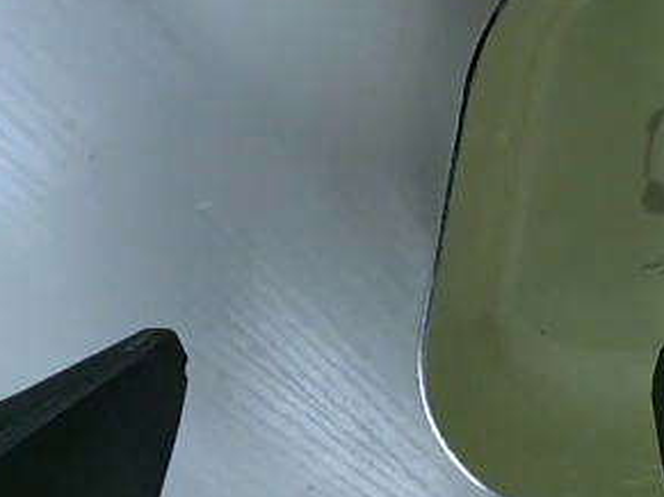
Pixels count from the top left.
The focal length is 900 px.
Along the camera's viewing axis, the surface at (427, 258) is 20 cm out.
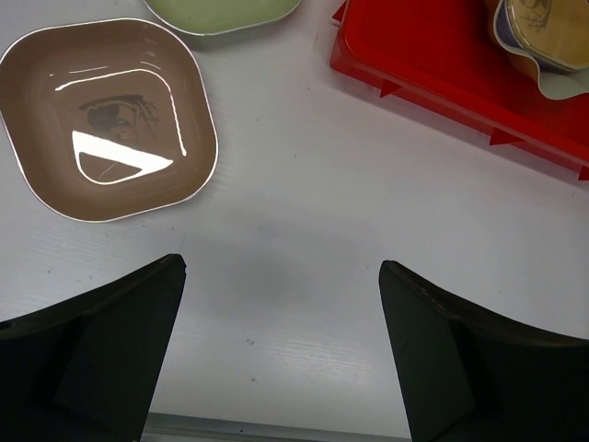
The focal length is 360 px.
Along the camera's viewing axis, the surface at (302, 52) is 34 cm out.
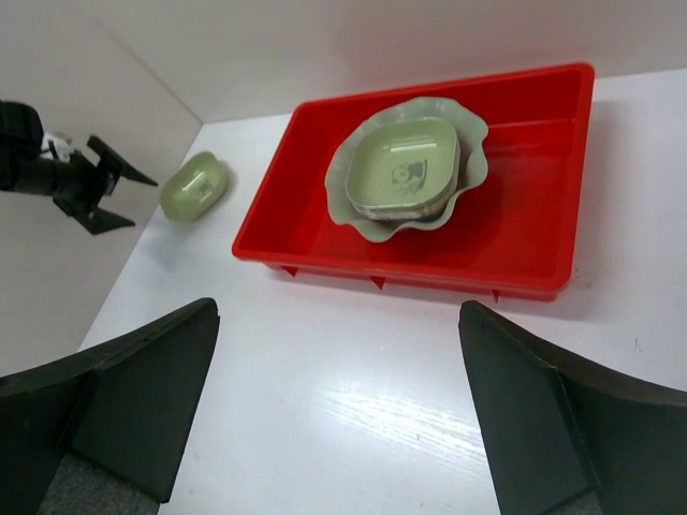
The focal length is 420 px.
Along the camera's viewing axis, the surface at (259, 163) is 81 cm out.
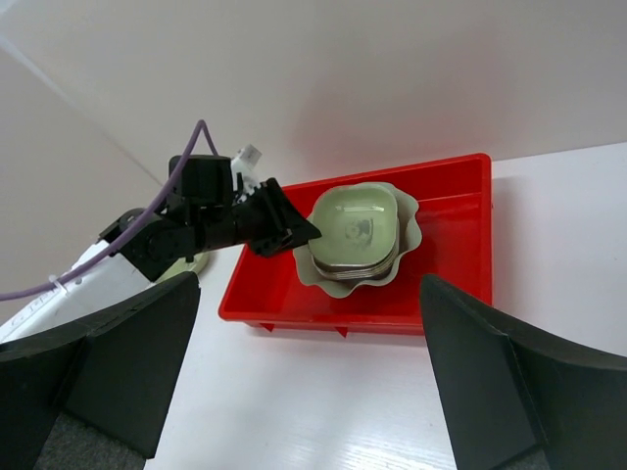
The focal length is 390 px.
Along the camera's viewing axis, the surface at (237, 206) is 48 cm out.
